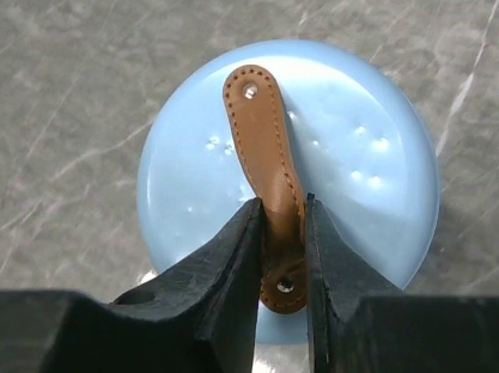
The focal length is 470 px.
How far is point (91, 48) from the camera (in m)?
0.40
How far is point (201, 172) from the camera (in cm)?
16.2
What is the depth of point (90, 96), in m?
0.39
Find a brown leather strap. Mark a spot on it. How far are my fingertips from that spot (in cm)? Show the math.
Where the fingertips would meet: pixel (282, 210), depth ≈ 14.9 cm
Brown leather strap: pixel (251, 93), depth ≈ 16.0 cm
Forward = object depth - fingertip depth = 16.0 - 14.9 = 1.1 cm
Right of the fingertips ≈ -1.1 cm
Down from the fingertips ≈ -3.8 cm
Straight-line distance = √(forward² + right² + down²) = √(1.1² + (-1.1)² + (-3.8)²) = 4.1 cm
